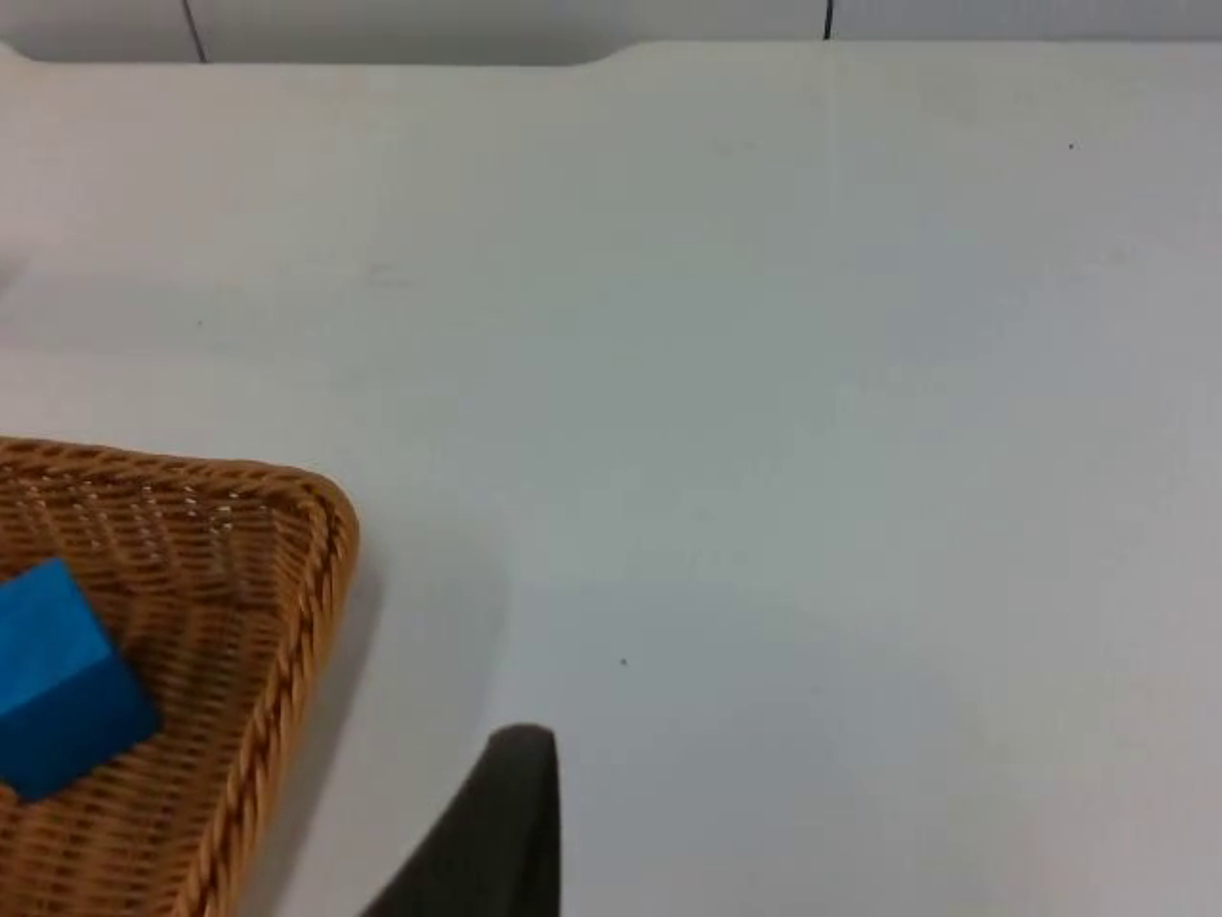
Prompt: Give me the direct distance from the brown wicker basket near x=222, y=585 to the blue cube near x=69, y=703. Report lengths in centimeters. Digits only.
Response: 8.1

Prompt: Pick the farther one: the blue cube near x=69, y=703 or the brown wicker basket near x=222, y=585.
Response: brown wicker basket

